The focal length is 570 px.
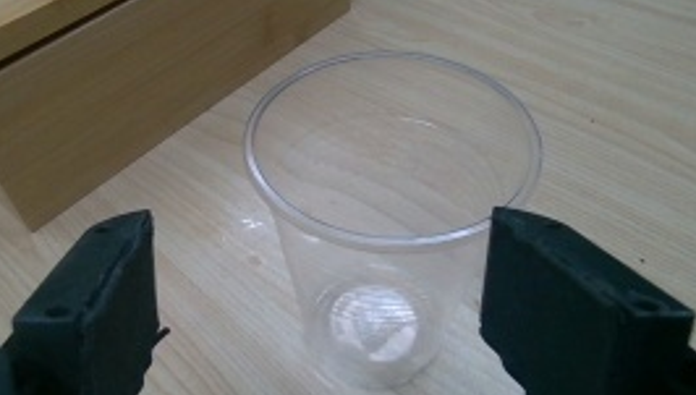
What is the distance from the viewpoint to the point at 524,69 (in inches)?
12.44

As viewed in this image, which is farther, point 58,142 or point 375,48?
point 375,48

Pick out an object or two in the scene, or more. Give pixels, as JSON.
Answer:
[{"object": "clear plastic cup", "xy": [391, 207]}]

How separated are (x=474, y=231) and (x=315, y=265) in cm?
4.3

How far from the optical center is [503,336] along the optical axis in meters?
0.096

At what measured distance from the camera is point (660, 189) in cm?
25.9

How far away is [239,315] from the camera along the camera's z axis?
8.37 inches

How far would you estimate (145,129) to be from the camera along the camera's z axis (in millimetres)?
263

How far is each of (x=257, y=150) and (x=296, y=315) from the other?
8.9cm

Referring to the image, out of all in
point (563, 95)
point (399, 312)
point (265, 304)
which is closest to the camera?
point (399, 312)

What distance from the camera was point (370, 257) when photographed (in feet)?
0.429

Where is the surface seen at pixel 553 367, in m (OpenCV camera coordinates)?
(0.028, 0.024, 0.084)

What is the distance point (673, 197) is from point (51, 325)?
25.7 centimetres

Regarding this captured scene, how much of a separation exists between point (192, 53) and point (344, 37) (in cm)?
10.4

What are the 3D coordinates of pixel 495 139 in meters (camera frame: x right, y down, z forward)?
(0.038, -0.015, 0.156)

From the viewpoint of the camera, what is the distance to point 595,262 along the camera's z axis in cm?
8.2

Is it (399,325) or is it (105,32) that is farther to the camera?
(105,32)

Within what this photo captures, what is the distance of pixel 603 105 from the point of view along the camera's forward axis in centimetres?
29.5
